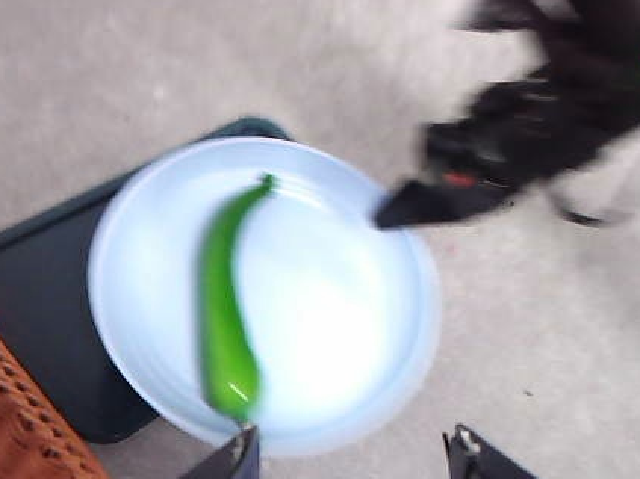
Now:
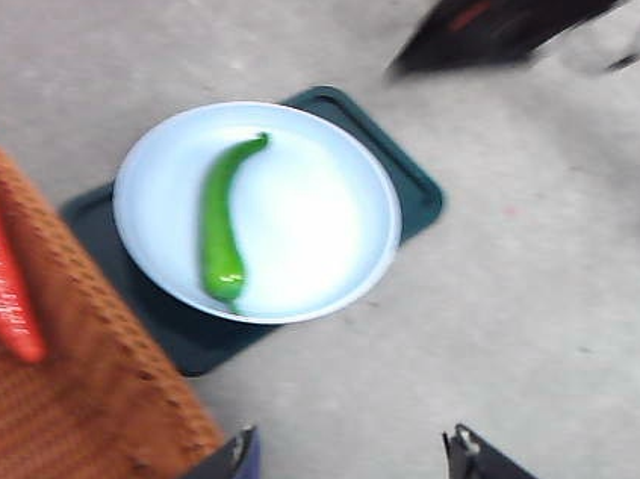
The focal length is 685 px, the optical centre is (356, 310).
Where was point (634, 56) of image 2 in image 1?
hidden
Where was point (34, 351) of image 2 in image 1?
out of view
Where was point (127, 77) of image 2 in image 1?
[37, 107]
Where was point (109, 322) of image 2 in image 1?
[7, 392]
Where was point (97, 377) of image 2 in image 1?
out of view
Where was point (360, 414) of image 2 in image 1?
[295, 476]
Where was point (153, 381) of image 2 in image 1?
[57, 459]
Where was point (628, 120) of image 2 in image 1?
hidden
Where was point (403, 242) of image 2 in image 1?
hidden
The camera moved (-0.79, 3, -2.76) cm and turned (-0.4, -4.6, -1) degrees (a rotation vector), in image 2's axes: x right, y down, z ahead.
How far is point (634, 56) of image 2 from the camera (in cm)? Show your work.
Match in image 1: hidden, so can't triangulate
Depth ~ 70.3 cm
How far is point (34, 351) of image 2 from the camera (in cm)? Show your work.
Match in image 1: out of view, so can't triangulate
Depth ~ 41.7 cm
